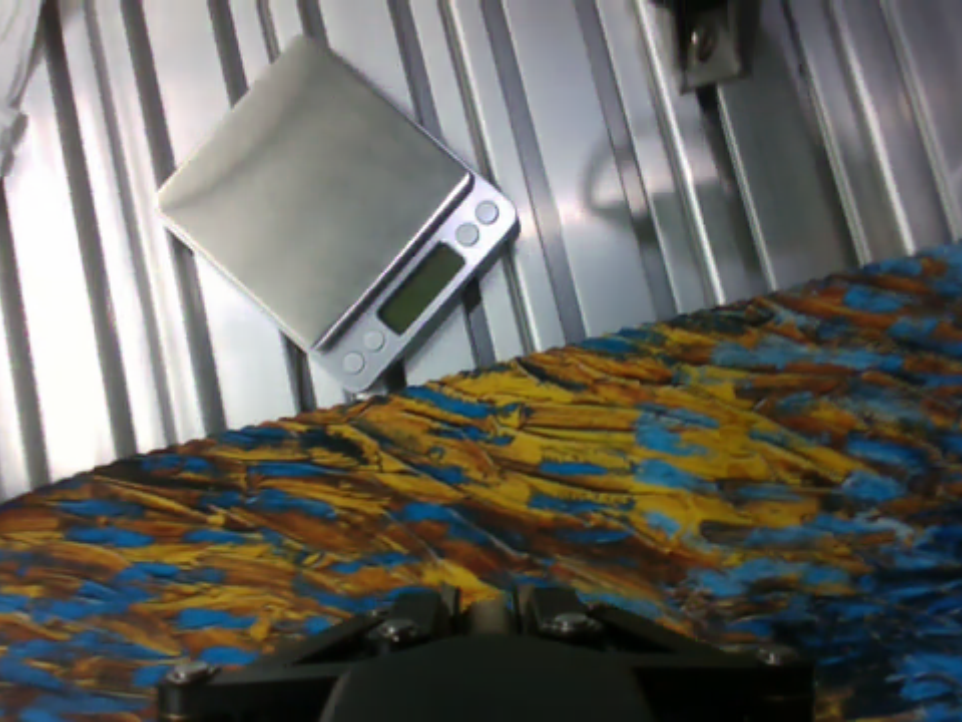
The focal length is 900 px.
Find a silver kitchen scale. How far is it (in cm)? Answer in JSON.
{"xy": [323, 201], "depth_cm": 38.0}
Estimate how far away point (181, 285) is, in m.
0.396
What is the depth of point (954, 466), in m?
0.363
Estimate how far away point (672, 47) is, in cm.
38.7
